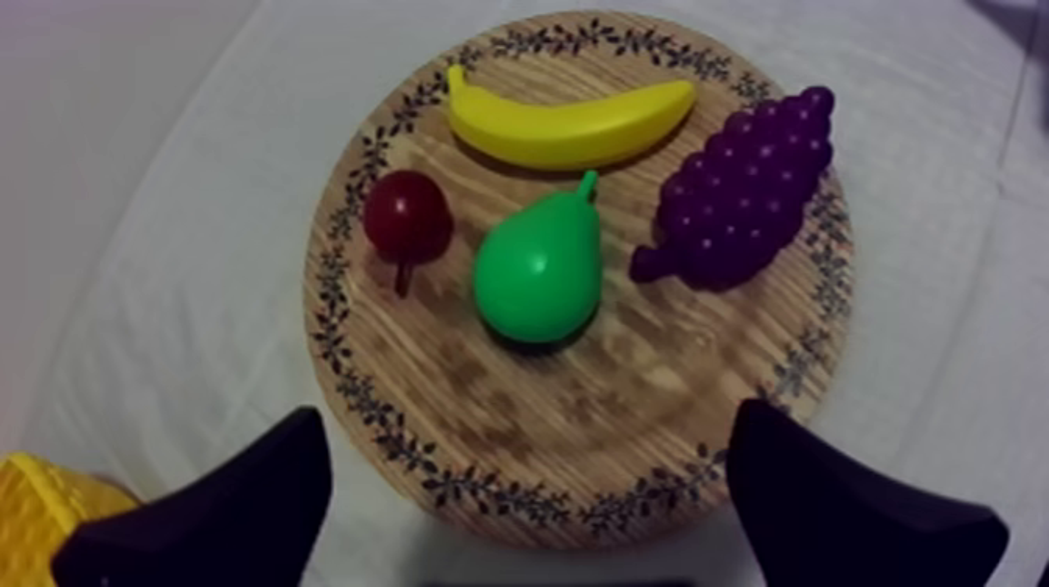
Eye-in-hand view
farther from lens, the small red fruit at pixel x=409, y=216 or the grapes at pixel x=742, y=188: small red fruit
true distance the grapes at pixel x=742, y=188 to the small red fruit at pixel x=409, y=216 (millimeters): 177
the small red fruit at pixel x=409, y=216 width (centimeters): 4.8
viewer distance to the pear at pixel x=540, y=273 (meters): 0.286
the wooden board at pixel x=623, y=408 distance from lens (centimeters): 31.8
